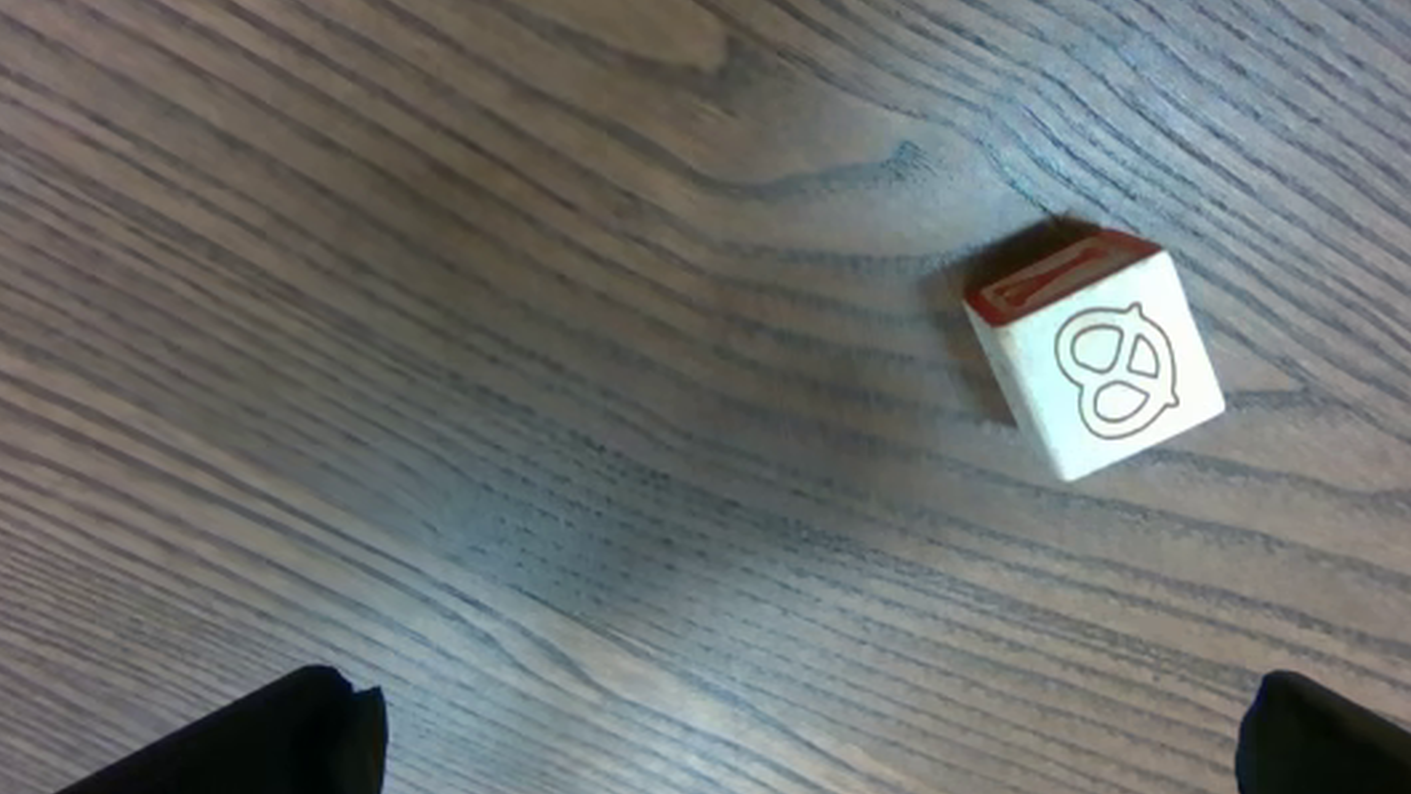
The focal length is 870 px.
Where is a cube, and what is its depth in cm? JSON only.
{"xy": [1082, 321], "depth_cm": 13.8}
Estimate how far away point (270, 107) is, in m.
0.158
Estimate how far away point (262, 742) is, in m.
0.082
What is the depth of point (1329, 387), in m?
0.172
